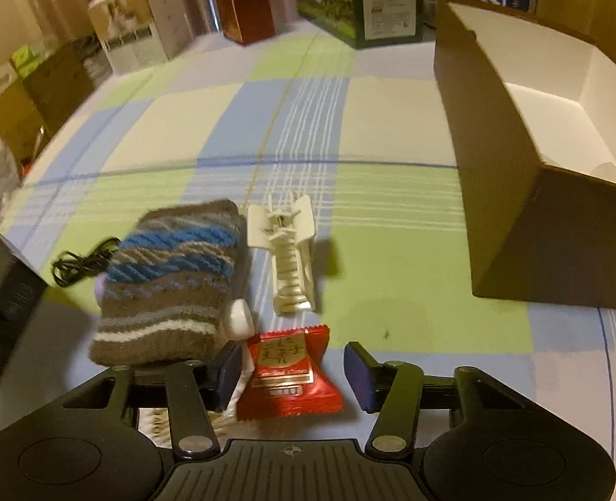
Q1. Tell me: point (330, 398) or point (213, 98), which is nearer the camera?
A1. point (330, 398)

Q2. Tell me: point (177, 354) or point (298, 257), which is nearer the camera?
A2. point (177, 354)

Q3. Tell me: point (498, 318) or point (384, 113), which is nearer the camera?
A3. point (498, 318)

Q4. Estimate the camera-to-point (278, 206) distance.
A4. 27.3 cm

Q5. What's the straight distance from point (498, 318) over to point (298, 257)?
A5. 14.1 cm

